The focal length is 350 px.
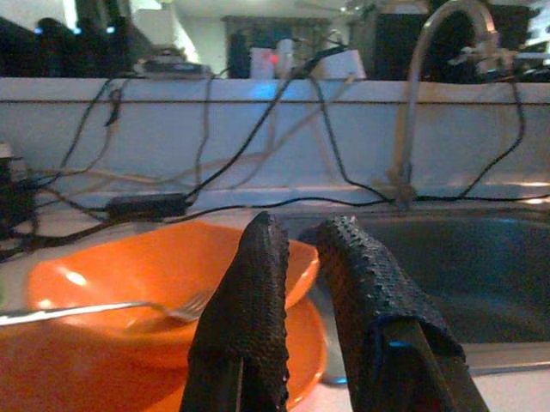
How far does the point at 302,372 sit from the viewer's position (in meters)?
0.222

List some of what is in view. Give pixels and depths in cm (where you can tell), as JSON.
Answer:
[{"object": "orange plate", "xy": [301, 344]}, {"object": "fork", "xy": [101, 308]}, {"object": "faucet", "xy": [412, 94], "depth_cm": 60.9}]

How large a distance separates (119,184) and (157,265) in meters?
0.376

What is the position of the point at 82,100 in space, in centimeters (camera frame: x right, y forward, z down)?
(-34.1, 59.2, -19.1)

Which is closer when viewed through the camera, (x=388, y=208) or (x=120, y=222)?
(x=120, y=222)

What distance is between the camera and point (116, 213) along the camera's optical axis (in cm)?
58.7

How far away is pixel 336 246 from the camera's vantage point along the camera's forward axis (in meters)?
0.086

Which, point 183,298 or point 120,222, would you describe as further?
point 120,222

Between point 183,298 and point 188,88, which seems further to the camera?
point 188,88

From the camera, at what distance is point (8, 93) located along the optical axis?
0.580 meters

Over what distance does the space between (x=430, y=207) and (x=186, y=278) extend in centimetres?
52.9

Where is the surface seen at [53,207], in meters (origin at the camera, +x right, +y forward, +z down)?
(-0.405, 0.615, -0.005)

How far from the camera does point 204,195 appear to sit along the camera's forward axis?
25.98 inches

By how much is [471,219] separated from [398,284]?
2.166 ft

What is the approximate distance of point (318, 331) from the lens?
0.861 feet

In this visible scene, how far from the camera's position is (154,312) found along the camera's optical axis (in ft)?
0.961

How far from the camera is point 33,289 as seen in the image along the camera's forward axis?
0.224 m
